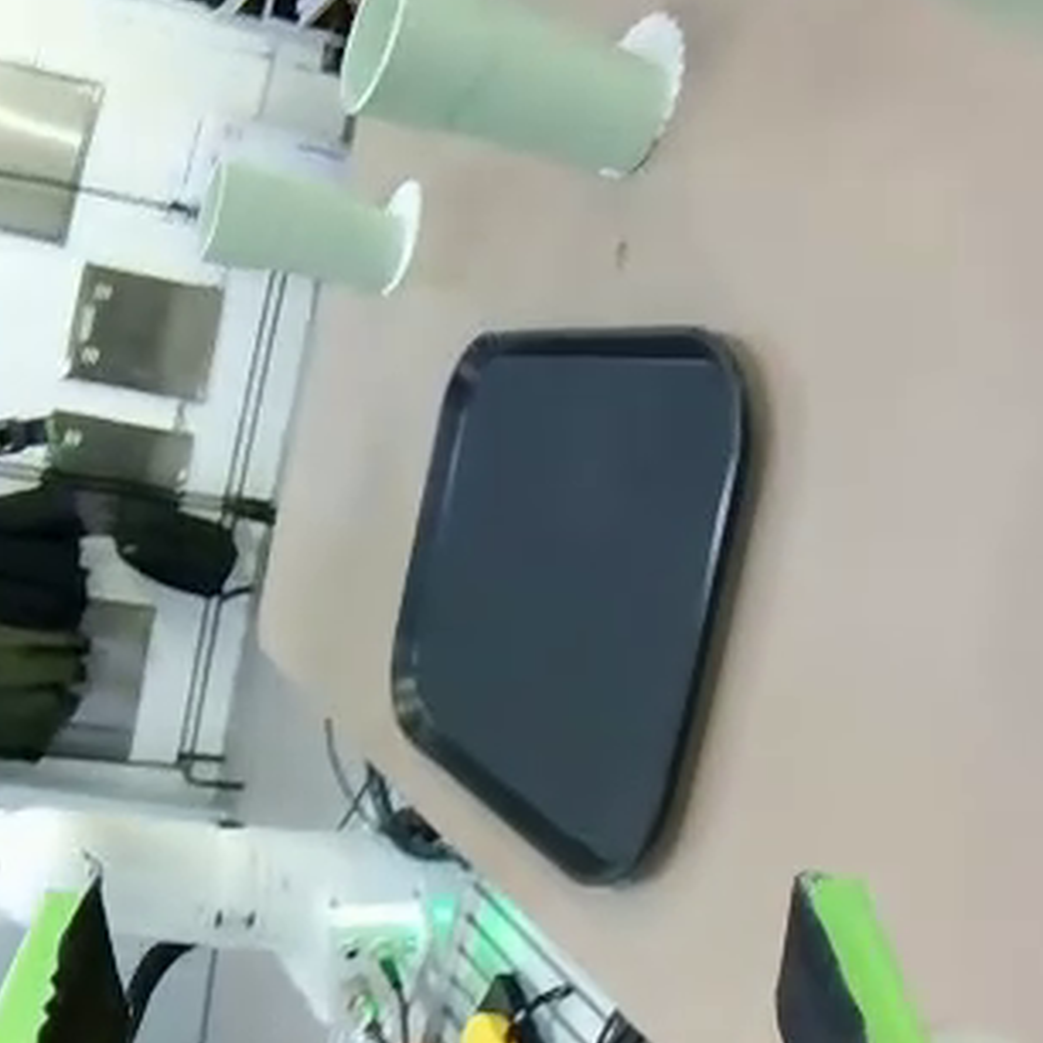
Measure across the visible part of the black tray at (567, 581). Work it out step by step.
True size ≈ 26.4 cm
Edges: (515, 828), (620, 331)
Size in the image = √((620 − 515)² + (828 − 331)²) = 508 px
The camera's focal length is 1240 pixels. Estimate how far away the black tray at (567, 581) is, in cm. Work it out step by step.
Depth = focal length × true size / size in the image = 1240 × 26.4 / 508 = 64.4 cm
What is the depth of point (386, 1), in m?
0.603
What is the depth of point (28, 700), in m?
4.140
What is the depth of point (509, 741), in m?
0.682
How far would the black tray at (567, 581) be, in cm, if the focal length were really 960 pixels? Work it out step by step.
Depth = focal length × true size / size in the image = 960 × 26.4 / 508 = 49.9 cm
